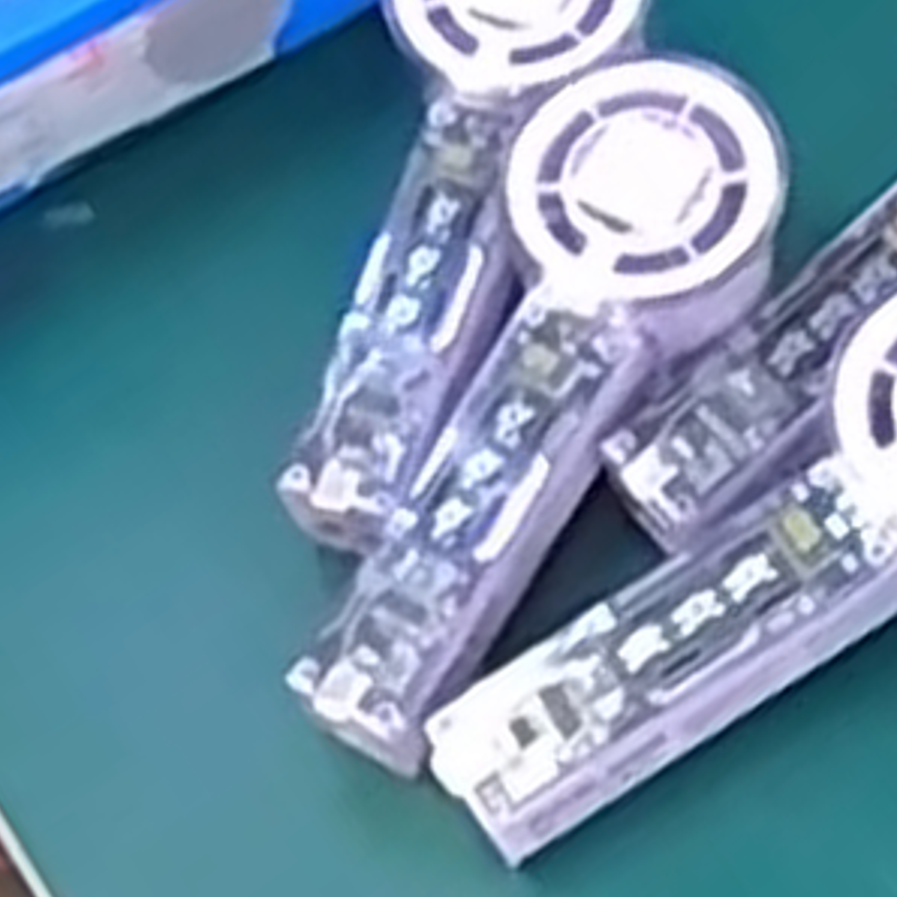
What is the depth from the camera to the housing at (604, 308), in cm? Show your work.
Edges: (702, 59), (398, 775)
True size across the line of sight ~ 15.6 cm
Size in the image = sqrt((702 - 398)**2 + (775 - 59)**2) = 778 px
Focal length ~ 2370 px
Distance = focal length * true size / size in the image = 2370 * 15.6 / 778 = 47.5 cm
